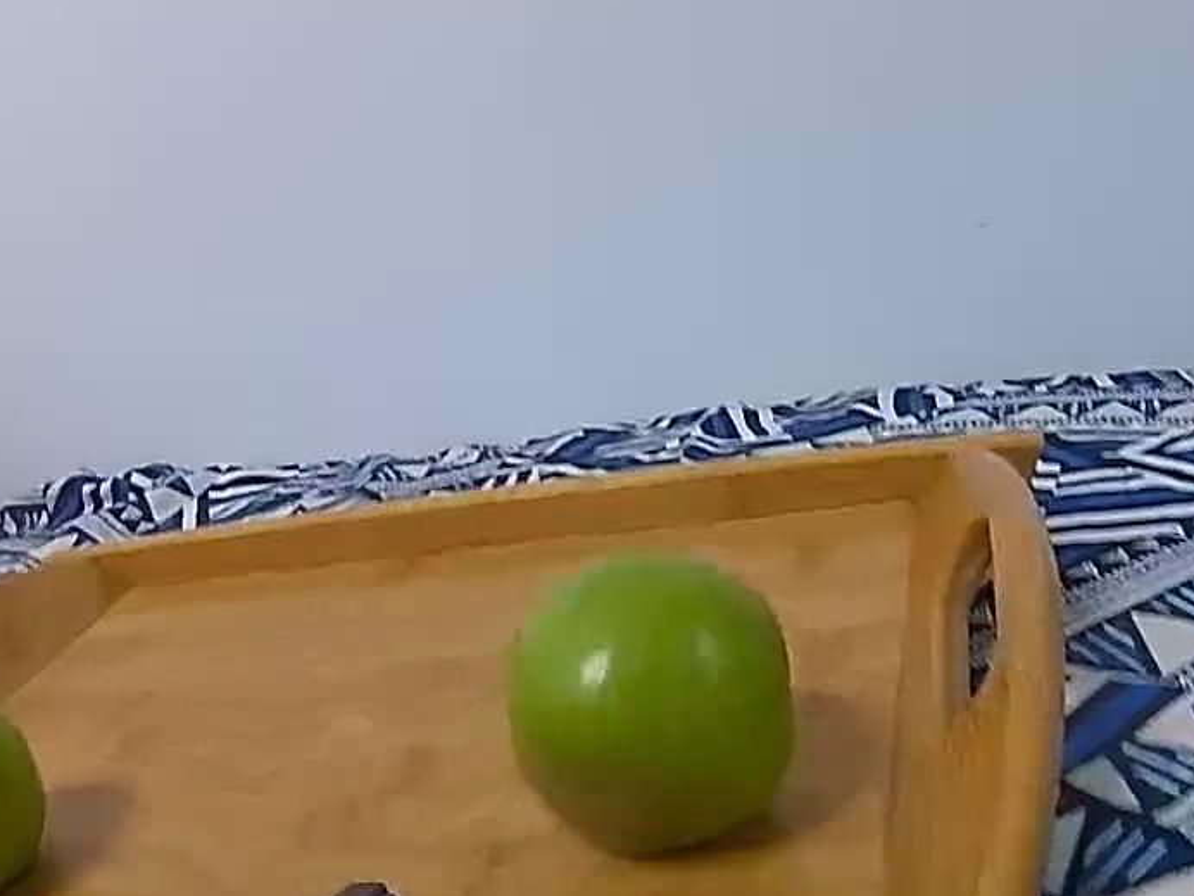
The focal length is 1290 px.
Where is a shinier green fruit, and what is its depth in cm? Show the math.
Pixel: (644, 675)
Edge pixels: (642, 556), (659, 854)
Span in pixels = sqrt((659 - 642)**2 + (854 - 556)**2) = 298 px
True span ~ 5.8 cm
Distance = focal length * true span / span in pixels = 1290 * 5.8 / 298 = 25.1 cm
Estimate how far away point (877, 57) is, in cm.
59.8
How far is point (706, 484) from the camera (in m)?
0.413
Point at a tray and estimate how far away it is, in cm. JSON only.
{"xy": [261, 715], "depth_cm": 34.7}
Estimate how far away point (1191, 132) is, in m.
0.592
